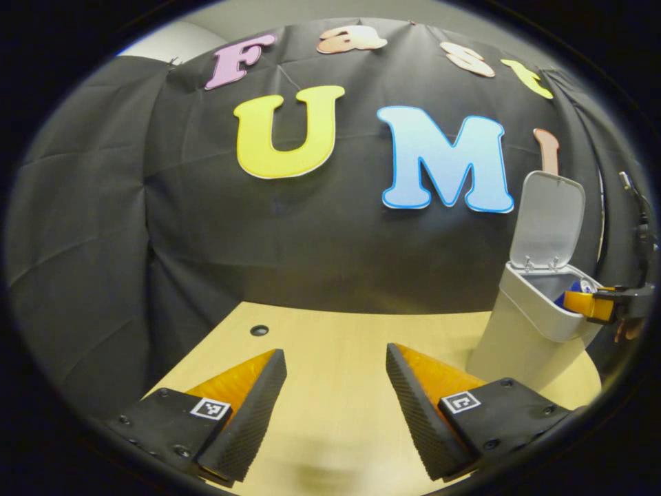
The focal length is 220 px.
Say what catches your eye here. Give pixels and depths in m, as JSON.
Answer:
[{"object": "worktop", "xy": [337, 338], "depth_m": 0.586}]

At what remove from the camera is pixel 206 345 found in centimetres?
51.9

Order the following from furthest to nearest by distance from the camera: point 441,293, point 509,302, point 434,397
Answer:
1. point 441,293
2. point 509,302
3. point 434,397

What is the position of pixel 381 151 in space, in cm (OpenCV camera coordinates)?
(13.5, -29.2, 52.7)

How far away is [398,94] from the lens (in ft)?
1.519

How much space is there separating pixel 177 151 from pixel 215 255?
0.489m

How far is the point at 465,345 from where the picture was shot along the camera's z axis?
497mm

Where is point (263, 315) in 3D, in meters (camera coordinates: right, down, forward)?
(-0.228, 0.260, 0.690)

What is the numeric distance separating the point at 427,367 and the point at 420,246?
0.504m

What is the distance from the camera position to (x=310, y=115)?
0.519m

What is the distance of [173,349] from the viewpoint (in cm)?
76.6

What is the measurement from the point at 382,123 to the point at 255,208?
45.4cm

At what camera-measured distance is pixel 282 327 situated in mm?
634

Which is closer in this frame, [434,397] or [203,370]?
[434,397]

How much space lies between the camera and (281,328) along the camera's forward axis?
24.83 inches

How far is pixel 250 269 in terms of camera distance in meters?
0.649

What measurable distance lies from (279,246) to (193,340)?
670 millimetres

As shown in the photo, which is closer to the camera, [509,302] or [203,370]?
[509,302]
